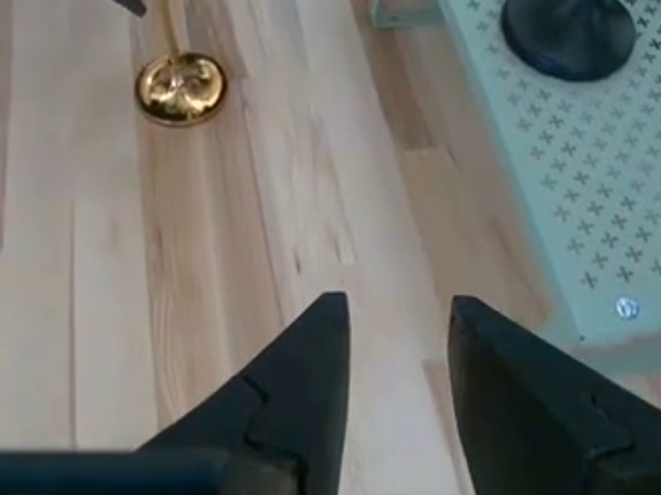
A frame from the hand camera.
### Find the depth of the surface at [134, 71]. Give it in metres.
I'd estimate 0.480 metres.

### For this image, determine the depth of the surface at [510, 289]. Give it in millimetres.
416 millimetres, roughly.

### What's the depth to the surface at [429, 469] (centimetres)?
Looks like 36.7 centimetres.

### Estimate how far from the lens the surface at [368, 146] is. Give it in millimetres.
Around 460 millimetres.

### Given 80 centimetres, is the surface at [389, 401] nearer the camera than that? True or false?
True

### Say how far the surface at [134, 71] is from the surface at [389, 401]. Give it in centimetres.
I'd say 29.8 centimetres.

